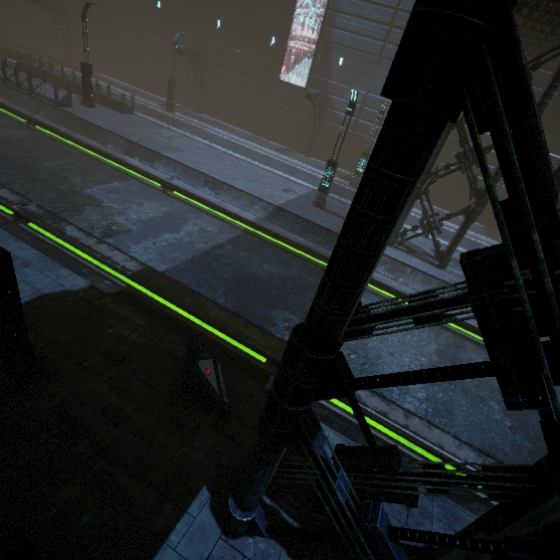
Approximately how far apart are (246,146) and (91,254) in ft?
61.0

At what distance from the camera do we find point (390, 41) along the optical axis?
23.2 m

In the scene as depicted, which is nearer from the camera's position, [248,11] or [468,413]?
[468,413]

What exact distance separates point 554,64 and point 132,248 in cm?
2704

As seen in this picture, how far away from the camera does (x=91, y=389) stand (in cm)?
566

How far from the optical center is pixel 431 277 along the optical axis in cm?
1396

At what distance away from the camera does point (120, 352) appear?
21.2 ft

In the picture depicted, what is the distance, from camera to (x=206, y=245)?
13.1 metres

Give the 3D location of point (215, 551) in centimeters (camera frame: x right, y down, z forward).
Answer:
(-86, 363, 419)

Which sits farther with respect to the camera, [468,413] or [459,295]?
[468,413]

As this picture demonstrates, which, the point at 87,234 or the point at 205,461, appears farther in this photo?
the point at 87,234

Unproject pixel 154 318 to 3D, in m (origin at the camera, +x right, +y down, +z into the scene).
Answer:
(-3.37, 1.05, 8.67)

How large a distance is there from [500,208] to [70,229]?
11645mm

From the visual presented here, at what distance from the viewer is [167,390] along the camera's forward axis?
6005 mm

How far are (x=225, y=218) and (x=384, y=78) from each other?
1865 cm

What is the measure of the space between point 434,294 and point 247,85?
3187 cm

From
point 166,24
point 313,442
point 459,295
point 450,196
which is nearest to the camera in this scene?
point 459,295

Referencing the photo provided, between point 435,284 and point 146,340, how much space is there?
12028 mm

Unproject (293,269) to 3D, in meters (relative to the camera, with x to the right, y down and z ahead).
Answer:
(0.60, -0.45, 13.37)

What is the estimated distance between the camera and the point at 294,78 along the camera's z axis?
27037 millimetres

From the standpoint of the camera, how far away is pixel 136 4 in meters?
31.1

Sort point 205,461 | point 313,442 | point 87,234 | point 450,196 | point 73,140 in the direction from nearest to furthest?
point 313,442, point 205,461, point 87,234, point 73,140, point 450,196

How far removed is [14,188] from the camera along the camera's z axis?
508 inches
